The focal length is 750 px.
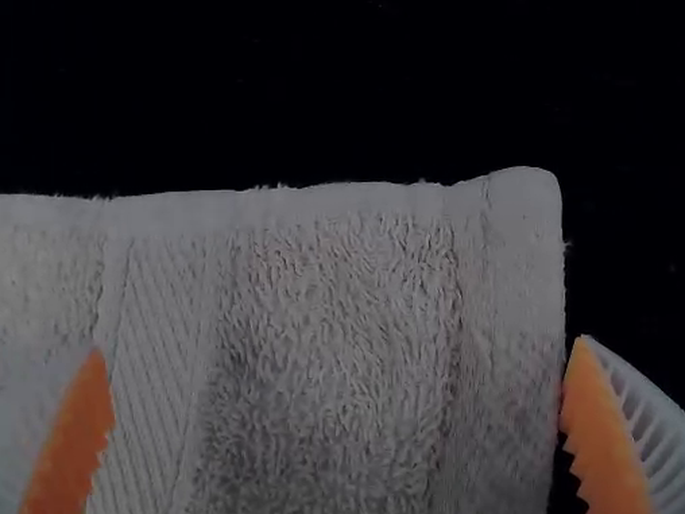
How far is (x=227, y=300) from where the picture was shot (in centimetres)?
13.6

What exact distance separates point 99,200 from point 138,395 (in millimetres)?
44

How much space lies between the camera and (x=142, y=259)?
0.142 m

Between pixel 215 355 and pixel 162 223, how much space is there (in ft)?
0.100

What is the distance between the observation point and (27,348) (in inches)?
5.61

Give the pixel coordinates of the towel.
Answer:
[326, 354]

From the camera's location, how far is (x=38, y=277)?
147mm

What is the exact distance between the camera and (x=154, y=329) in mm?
139

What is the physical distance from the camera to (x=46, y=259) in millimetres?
148

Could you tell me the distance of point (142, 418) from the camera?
0.143 meters

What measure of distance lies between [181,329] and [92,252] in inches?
0.99

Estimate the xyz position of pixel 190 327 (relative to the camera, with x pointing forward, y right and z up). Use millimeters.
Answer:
(137, -28, -13)

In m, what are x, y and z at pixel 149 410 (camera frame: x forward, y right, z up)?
(0.142, -0.038, -0.031)

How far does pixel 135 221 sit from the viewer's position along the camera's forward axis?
5.81 inches

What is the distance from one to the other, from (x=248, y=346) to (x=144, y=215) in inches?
1.51
